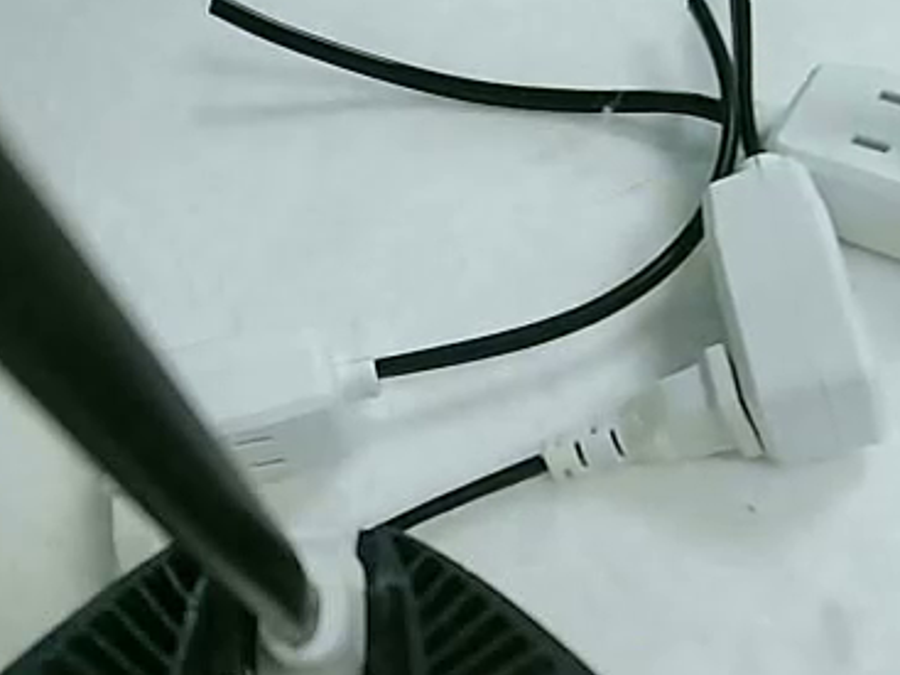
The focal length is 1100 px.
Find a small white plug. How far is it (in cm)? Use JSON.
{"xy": [273, 393], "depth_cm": 21.3}
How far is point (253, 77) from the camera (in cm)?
28.6
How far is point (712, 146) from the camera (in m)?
0.245
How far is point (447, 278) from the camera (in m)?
0.244
